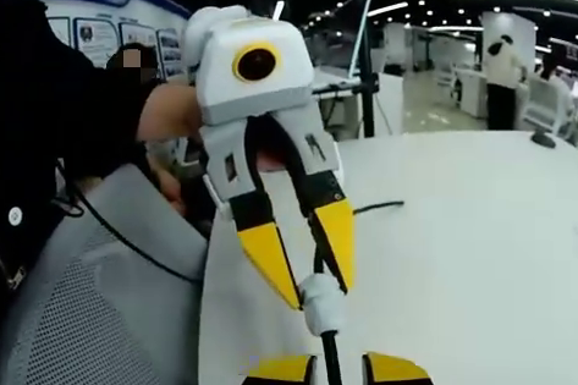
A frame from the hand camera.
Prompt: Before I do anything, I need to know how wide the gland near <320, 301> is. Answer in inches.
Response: 1 in

